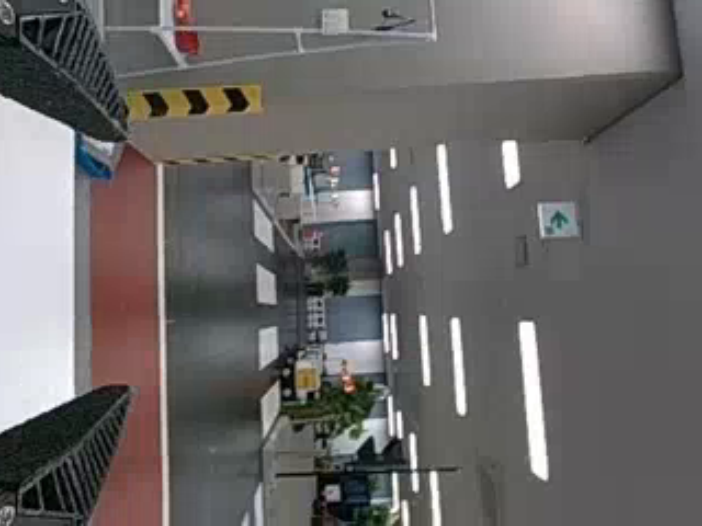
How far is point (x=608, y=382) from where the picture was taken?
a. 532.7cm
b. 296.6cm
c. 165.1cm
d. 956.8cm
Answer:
b.
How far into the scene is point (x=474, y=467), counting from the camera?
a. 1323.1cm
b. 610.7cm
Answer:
b.
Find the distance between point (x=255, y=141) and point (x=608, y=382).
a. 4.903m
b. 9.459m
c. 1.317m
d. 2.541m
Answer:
d.
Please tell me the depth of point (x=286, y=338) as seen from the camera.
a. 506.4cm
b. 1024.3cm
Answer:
b.
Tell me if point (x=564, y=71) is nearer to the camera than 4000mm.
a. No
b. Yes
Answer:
b.
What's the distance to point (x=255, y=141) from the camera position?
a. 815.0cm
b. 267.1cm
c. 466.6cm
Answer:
b.
